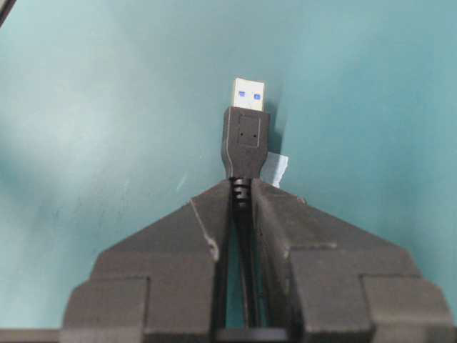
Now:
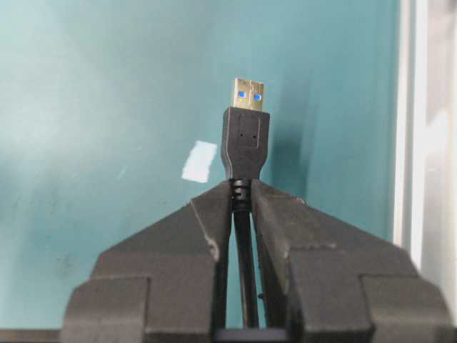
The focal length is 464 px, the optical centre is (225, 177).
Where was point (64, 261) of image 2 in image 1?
hidden
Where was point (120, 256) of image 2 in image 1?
on the gripper
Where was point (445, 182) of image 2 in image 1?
out of view
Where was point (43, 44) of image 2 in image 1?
out of view
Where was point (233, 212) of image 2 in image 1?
moved
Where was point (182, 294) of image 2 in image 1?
on the gripper
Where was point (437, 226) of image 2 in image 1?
out of view
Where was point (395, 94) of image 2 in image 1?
out of view
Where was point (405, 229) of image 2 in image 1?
out of view
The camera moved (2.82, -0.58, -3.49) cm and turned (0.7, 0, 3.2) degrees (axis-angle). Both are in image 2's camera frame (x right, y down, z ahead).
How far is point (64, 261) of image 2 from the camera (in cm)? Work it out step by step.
Same point in image 1: hidden, so can't triangulate
Depth ≈ 19.3 cm
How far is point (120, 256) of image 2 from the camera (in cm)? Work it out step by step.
Same point in image 1: it moves with the camera, so can't triangulate
Depth ≈ 8.6 cm
